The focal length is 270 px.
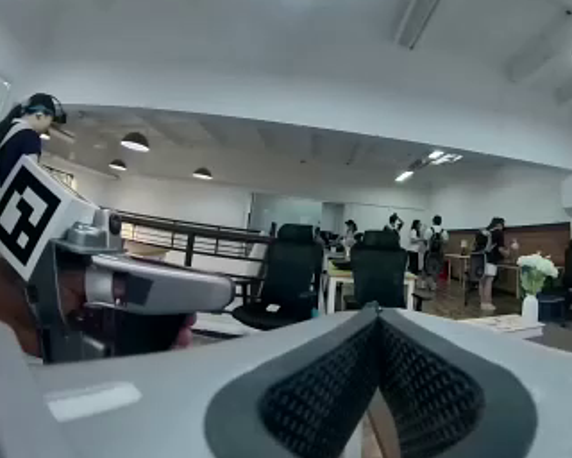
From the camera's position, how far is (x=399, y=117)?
242.2 cm

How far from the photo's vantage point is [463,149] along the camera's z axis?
2.349 metres

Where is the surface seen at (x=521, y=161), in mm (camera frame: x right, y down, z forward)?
(2772, -729, 2337)

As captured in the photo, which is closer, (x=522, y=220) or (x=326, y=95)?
(x=326, y=95)

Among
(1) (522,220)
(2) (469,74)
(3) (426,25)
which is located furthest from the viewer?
(1) (522,220)

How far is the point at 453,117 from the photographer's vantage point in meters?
2.365

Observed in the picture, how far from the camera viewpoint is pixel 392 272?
6.862 ft

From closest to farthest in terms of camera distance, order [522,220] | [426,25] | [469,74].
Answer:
[426,25] → [469,74] → [522,220]

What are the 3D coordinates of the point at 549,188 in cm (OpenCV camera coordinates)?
(388.9, -45.4, 274.9)

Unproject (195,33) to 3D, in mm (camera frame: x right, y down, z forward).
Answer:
(-1145, -2066, 2616)

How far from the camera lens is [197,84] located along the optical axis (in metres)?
2.619

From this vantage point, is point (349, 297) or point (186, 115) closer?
point (349, 297)

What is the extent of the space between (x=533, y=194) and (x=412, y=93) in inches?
113.76

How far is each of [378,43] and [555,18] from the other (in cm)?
198.8

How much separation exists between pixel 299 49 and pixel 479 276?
403.7 cm

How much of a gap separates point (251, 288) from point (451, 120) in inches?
104.01

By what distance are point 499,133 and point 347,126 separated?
1860mm

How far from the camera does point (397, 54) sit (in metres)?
2.417

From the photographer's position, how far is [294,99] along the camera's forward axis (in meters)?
2.522

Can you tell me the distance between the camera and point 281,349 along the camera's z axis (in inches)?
3.06

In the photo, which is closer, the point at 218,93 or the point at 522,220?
the point at 218,93

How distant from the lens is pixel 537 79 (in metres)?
2.059

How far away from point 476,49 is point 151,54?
375.4 cm
